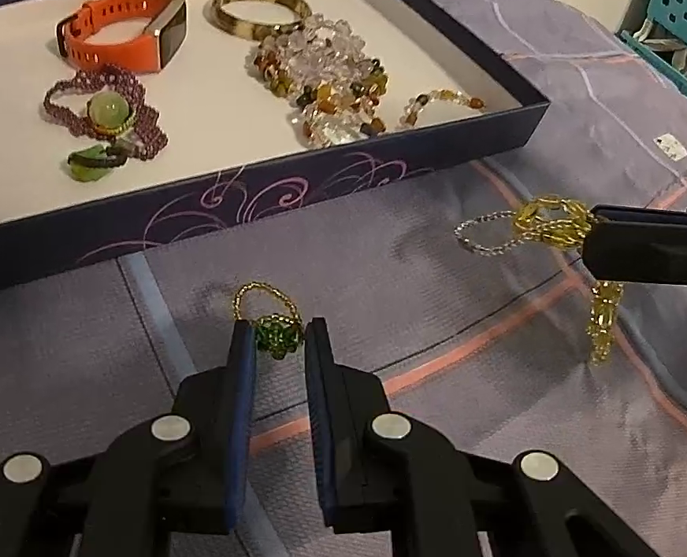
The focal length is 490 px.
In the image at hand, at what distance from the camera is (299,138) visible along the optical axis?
203mm

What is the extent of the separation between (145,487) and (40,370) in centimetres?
8.1

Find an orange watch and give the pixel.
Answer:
(127,32)

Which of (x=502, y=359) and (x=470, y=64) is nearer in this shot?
(x=502, y=359)

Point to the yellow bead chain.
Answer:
[556, 221]

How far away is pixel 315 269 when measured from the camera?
169mm

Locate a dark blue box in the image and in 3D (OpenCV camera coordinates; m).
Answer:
(194, 217), at (-0.049, -0.020, 0.153)

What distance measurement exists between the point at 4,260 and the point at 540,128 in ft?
0.910

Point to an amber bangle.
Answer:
(261, 9)

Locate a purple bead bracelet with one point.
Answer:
(149, 131)

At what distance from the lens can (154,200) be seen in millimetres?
136

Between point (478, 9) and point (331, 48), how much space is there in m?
0.200

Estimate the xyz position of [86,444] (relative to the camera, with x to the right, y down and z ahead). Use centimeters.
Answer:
(-6.8, 4.9, 11.5)

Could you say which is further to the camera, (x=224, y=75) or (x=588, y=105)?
(x=588, y=105)

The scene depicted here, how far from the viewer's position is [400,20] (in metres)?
0.288

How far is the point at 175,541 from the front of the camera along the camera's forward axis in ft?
0.357

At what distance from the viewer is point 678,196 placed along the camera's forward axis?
10.44 inches

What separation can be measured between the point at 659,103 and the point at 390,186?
0.333 m

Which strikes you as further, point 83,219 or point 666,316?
point 666,316

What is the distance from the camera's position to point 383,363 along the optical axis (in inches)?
6.11

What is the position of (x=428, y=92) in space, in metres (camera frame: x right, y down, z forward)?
(0.049, -0.101, 0.252)

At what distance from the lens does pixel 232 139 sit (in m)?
0.193

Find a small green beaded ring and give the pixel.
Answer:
[276, 337]
